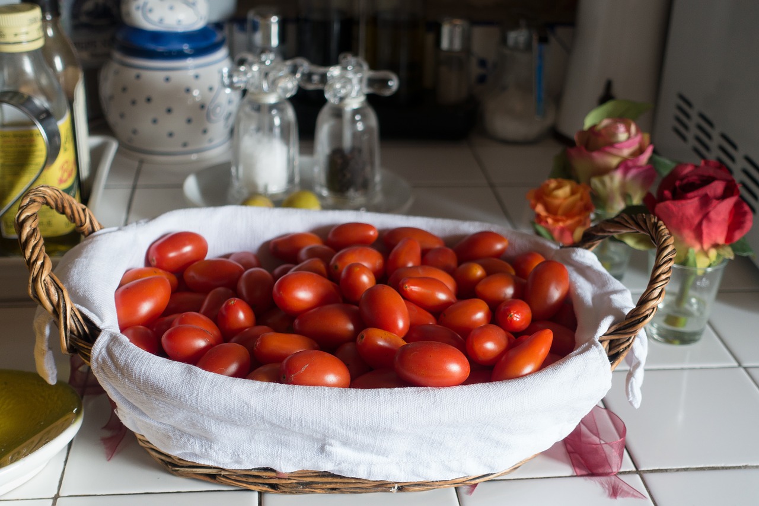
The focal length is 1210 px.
<question>Give me the longest visible dimension of the white plate @ x=221, y=177. Use inches.</question>
<answer>7.7</answer>
